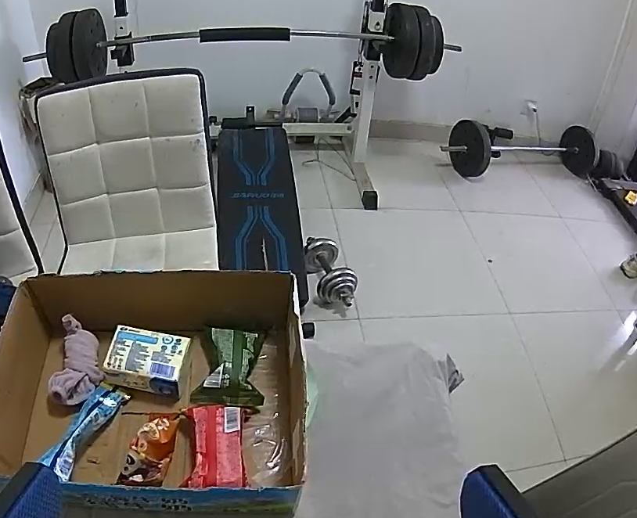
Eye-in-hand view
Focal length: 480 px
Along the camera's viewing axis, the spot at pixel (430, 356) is 62 cm out.
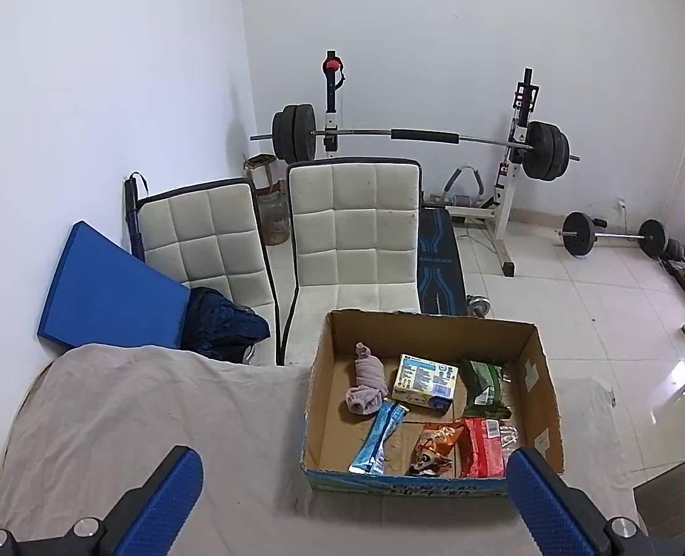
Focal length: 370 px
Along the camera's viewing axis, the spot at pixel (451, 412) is 53 cm out.
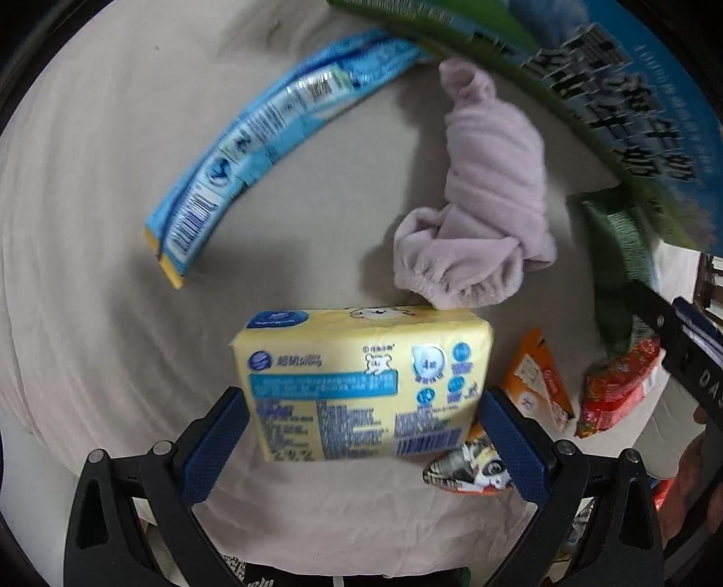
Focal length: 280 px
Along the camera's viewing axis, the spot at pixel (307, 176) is 10 cm out.
